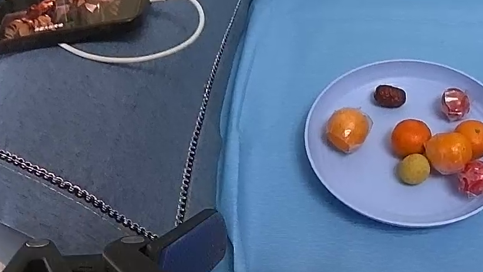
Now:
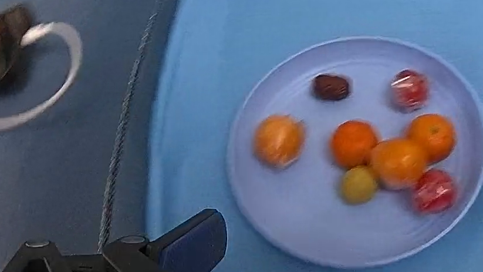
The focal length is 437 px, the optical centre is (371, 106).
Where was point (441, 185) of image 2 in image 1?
[482, 171]
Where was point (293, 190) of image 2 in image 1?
[355, 171]
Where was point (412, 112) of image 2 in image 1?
[457, 120]
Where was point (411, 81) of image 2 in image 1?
[456, 96]
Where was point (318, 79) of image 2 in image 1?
[379, 88]
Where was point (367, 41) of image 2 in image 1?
[420, 64]
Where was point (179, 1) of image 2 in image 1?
[250, 16]
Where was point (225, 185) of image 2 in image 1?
[298, 161]
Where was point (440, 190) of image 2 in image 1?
[482, 175]
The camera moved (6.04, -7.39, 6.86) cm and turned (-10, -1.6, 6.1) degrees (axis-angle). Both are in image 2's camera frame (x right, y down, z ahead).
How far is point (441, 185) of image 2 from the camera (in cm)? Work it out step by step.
In image 1: (482, 171)
Lens distortion: small
Corrected for the turn = (482, 171) rotated by (10, 1.6, -6.1) degrees = (496, 82)
Disparity in y = 82 - 185 = -103 px
Pixels from centre = 82 - 106 = -24 px
Depth = (focal length * move down - pixels from centre * move ahead) / disparity = (437 * (-7.39) - (-24) * 6.86) / (-103) = (-3229.43 - (-164.64)) / (-103) = -3064.79 / (-103) = 29.8 cm
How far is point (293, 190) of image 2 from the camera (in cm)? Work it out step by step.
In image 1: (355, 171)
Lens distortion: small
Corrected for the turn = (355, 171) rotated by (10, 1.6, -6.1) degrees = (370, 95)
Disparity in y = 95 - 190 = -95 px
Pixels from centre = 95 - 106 = -11 px
Depth = (focal length * move down - pixels from centre * move ahead) / disparity = (437 * (-7.39) - (-11) * 6.86) / (-95) = (-3229.43 - (-75.46)) / (-95) = -3153.97 / (-95) = 33.2 cm
